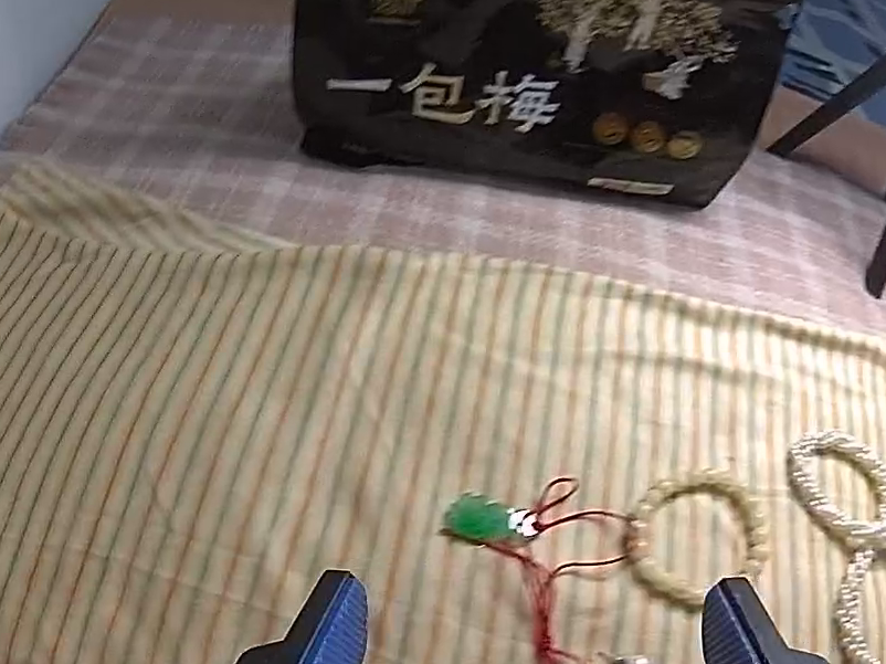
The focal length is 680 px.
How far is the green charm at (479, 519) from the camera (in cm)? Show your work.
Physical size ≈ 2.7 cm
Opposite edges: (447, 509), (517, 532)
Size in pixels = √((517 - 447)² + (532 - 509)²) = 74 px
Distance = focal length × physical size / size in pixels = 680 × 2.7 / 74 = 24.8 cm
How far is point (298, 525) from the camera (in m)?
0.226
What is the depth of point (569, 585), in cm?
24.1
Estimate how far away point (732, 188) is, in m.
0.390
